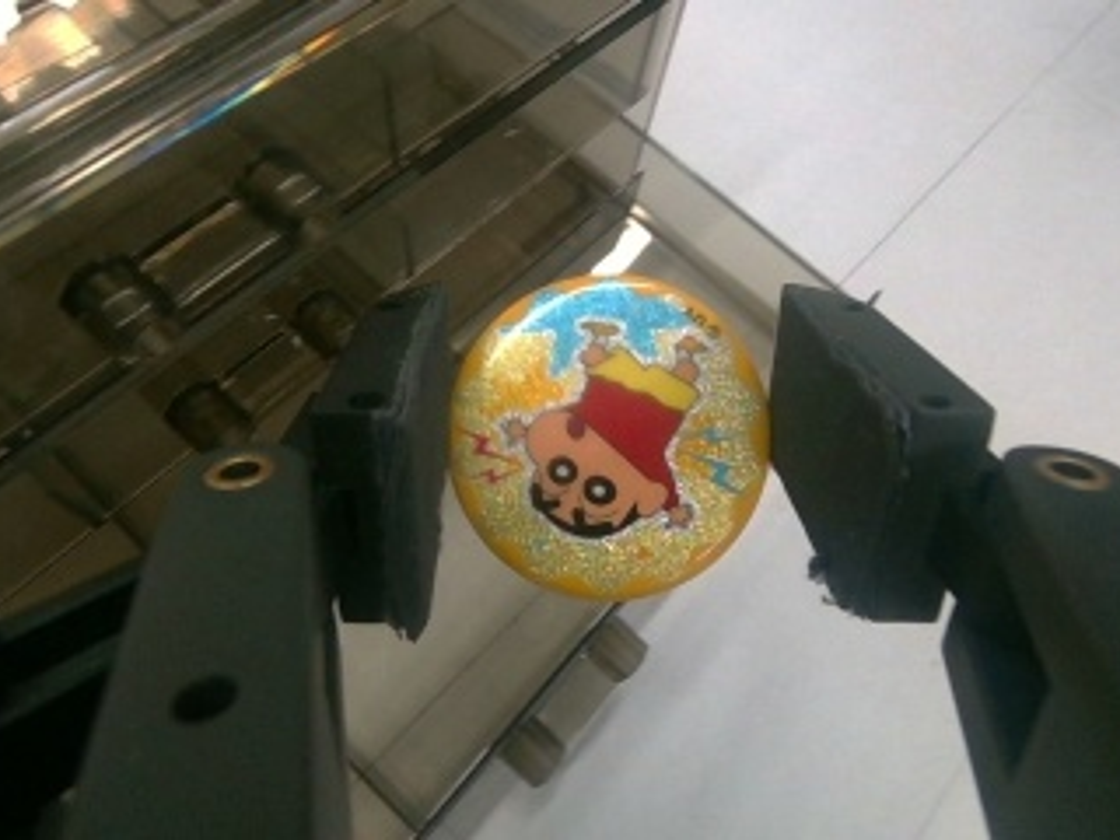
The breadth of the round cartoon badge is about 0.039 meters.
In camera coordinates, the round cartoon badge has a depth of 0.092 meters.
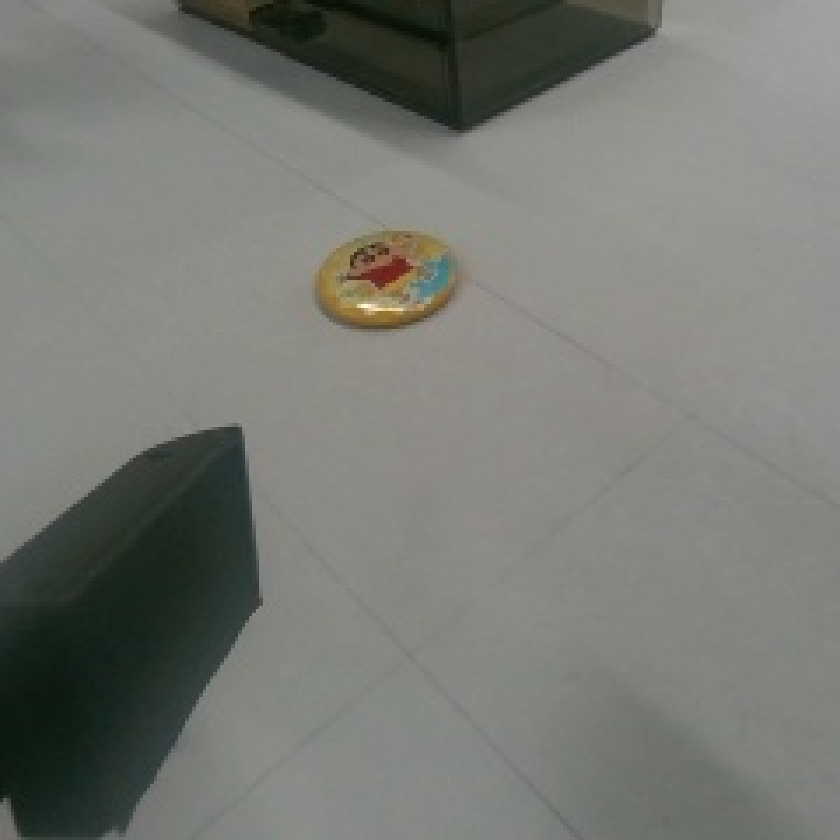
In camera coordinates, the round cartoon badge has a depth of 0.231 meters.
